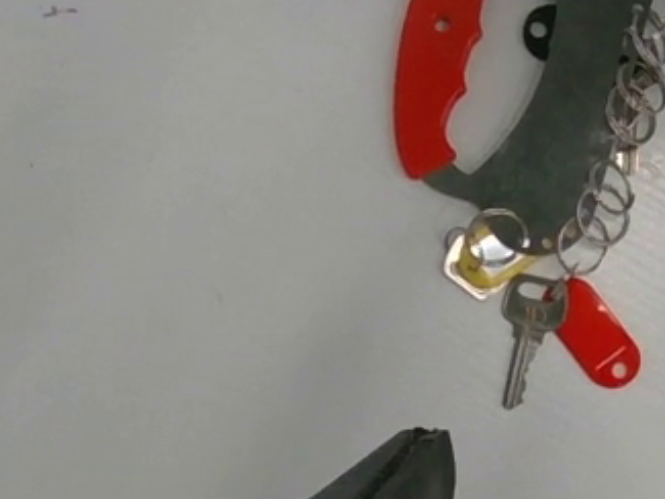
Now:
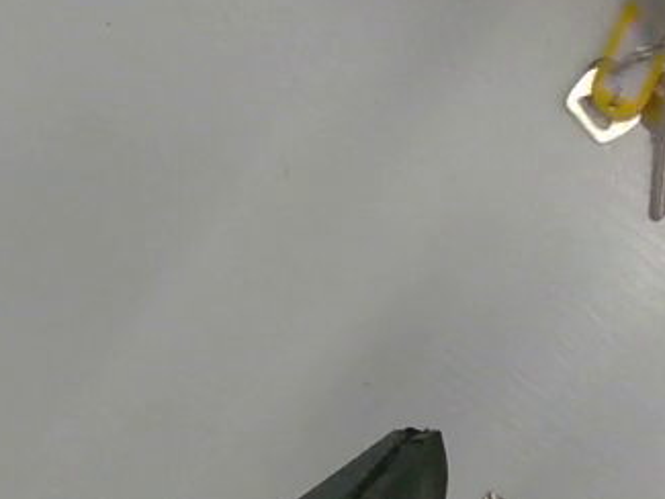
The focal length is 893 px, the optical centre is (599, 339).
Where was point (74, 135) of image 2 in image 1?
[0, 276]
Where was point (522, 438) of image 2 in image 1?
out of view
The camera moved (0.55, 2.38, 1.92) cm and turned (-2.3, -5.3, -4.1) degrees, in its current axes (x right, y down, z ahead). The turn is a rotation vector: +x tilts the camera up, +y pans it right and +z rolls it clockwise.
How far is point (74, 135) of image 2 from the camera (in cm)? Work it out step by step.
In image 1: (0, 276)
Lens distortion: too large to triangulate
Depth ~ 33.0 cm
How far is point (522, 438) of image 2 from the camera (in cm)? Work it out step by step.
In image 1: out of view, so can't triangulate
Depth ~ 33.8 cm
